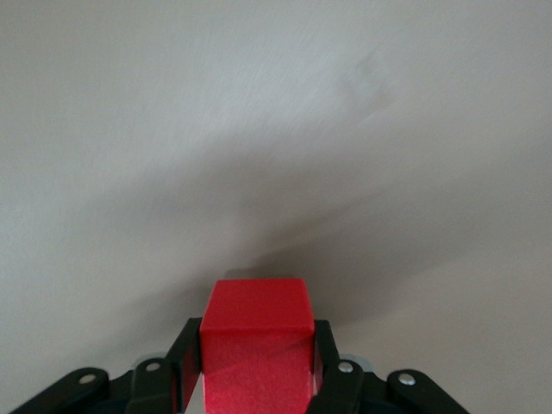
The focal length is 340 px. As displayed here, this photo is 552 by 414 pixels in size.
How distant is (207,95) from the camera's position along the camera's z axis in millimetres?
170

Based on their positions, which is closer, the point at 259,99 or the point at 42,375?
the point at 259,99

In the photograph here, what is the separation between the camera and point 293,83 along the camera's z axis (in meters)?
0.17

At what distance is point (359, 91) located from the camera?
17.3 centimetres

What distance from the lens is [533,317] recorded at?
0.21 m

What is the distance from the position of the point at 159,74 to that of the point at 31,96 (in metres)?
0.07

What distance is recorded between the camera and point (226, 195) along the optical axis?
182mm

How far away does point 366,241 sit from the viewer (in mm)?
192

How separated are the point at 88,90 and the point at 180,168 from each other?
0.194 feet

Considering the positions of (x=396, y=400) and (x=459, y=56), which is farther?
(x=459, y=56)

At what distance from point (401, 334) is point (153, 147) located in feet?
0.60

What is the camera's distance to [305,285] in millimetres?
182

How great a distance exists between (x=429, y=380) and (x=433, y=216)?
10.6 cm

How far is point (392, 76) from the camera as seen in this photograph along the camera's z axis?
17.3 cm

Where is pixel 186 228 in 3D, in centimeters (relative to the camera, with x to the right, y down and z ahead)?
(-5.1, 1.0, 18.5)

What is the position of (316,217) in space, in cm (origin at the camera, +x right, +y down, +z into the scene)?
(2.1, 0.4, 18.7)

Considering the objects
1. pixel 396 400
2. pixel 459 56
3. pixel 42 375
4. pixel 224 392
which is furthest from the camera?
pixel 42 375

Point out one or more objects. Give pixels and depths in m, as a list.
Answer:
- red block [256, 315]: 0.154 m
